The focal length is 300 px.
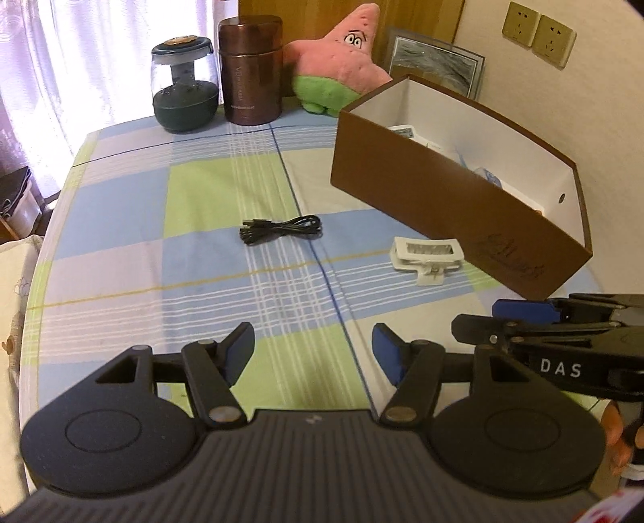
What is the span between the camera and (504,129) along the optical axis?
0.400 m

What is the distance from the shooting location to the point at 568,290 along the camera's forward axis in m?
0.335

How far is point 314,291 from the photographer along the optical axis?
0.311 metres

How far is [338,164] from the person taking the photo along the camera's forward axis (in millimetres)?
376

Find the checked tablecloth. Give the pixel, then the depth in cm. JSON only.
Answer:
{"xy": [121, 250], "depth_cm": 31.5}

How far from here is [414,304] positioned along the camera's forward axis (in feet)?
1.019

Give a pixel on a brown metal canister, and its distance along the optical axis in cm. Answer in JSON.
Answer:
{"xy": [250, 68], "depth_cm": 41.1}

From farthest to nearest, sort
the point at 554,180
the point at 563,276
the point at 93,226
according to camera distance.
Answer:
the point at 554,180, the point at 93,226, the point at 563,276

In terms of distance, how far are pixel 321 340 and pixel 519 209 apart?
244mm

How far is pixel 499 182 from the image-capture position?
1.243 feet

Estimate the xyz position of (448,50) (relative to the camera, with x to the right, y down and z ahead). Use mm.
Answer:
(284, -430, 475)

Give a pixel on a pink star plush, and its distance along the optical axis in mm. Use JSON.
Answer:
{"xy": [342, 68], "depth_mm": 435}

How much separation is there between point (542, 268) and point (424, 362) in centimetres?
30.4

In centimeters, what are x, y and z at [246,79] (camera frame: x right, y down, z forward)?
(-11.0, -28.9, 42.6)

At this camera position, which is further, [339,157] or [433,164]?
[339,157]

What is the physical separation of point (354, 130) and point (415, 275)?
0.593 feet

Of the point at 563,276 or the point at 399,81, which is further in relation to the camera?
the point at 399,81

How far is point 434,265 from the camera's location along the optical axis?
0.317 metres

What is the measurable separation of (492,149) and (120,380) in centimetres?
57.1

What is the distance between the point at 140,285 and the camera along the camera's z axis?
292 millimetres

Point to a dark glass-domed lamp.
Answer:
[183,81]
